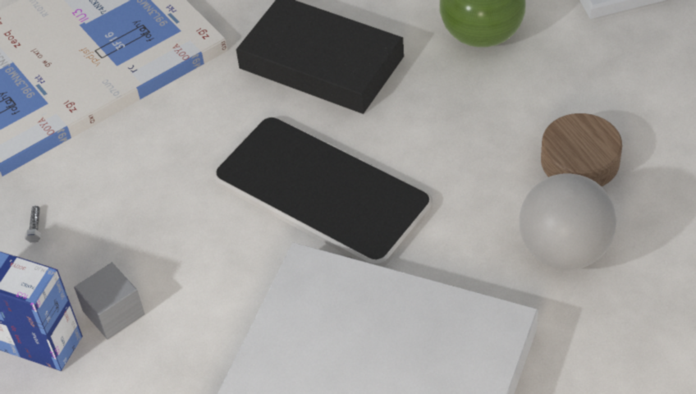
### What's the camera depth reading for the cylinder @ (582, 148)?
~962 millimeters

### What's the camera depth reading for the box @ (321, 53)?
~1031 millimeters

### What's the camera depth reading for the cube @ (109, 300)?
~898 millimeters

### What's the camera depth reading for the spot at (326, 305)?
~890 millimeters

### What's the camera depth reading for the spot at (358, 106)?
~1016 millimeters

### What's the camera depth reading for the phone @ (324, 191)?
~969 millimeters

### What's the range from the camera to the spot at (386, 163)?
~992 millimeters

